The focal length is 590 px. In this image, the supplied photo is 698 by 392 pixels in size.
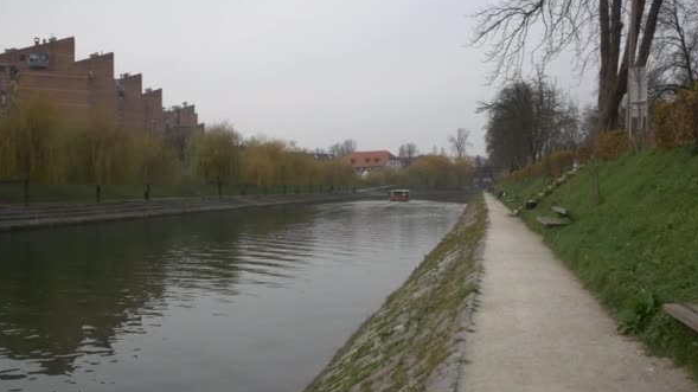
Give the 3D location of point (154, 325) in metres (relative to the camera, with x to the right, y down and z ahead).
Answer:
(-3.70, 2.46, 11.21)

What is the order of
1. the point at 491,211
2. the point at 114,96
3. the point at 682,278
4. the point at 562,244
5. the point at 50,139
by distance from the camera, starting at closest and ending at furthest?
the point at 682,278, the point at 562,244, the point at 491,211, the point at 50,139, the point at 114,96

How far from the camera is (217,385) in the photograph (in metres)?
8.10

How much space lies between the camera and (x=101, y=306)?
12.6m

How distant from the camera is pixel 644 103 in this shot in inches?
630

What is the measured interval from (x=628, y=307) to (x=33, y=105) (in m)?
34.7

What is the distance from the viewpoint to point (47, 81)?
189ft

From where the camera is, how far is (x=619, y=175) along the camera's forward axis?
14.3 meters

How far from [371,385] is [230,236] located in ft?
77.0

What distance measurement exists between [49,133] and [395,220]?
866 inches

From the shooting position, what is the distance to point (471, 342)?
577 centimetres

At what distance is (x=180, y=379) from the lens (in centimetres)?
834

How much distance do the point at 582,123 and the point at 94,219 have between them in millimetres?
50228

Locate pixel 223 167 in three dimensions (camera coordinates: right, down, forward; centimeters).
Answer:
(-1181, -267, 5538)

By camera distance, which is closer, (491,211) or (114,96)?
(491,211)

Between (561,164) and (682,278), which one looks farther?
(561,164)

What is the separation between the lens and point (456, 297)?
320 inches

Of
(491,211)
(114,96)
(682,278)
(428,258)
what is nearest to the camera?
(682,278)

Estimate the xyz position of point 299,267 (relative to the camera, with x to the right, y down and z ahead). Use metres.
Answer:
(-1.56, 2.23, 18.42)

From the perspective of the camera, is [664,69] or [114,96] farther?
[114,96]

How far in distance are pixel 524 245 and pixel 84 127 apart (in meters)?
32.4

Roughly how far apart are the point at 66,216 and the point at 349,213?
22996mm

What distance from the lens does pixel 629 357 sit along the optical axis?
5.04 meters
